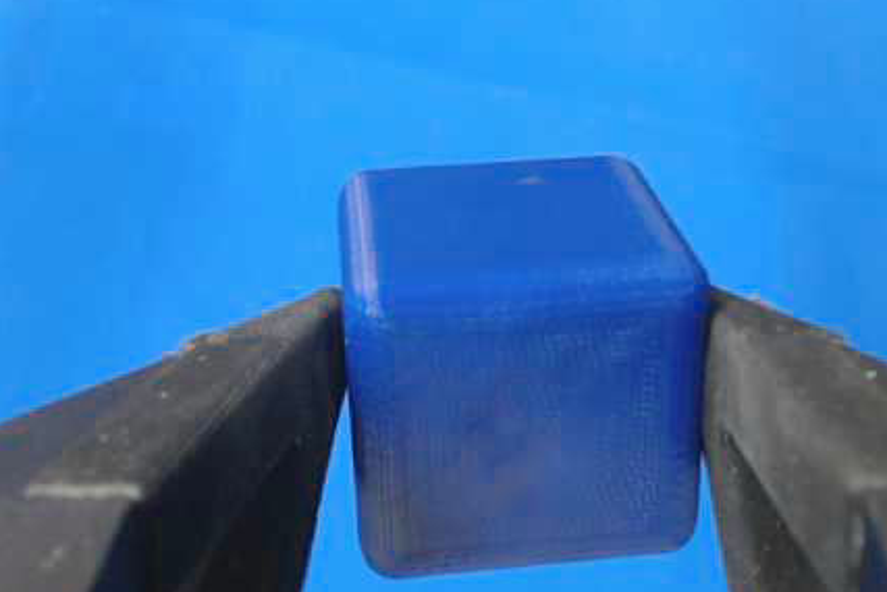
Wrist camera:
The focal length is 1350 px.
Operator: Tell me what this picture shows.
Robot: A dark blue block with rounded edges sits between two dark gripper fingers against a bright blue background.
Operator: Estimate the camera's range to the blue block at (x=520, y=358). Report lengths in cm. Roughly is fine. Write numbers in words.
Robot: fourteen centimetres
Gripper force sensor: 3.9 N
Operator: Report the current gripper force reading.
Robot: The gripper force reading is 3.9 N.
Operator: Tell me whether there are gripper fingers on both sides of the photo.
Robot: Yes, on both sides.
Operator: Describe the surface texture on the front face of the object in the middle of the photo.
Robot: Fine, faint ridges
